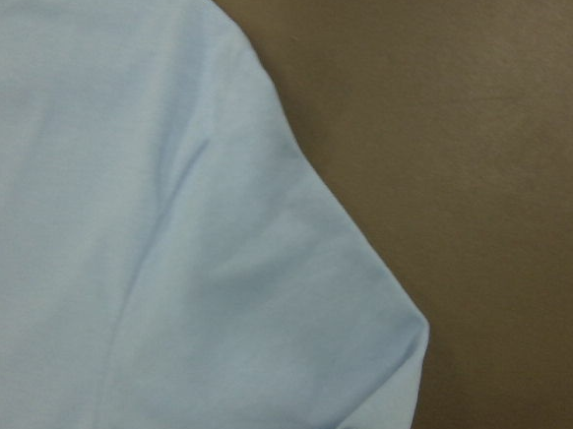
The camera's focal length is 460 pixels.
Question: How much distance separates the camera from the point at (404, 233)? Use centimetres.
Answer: 19.6 centimetres

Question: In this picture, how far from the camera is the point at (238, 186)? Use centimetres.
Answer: 21.1 centimetres

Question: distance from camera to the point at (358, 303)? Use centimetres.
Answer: 19.5 centimetres

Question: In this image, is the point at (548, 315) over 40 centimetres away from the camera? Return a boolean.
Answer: false

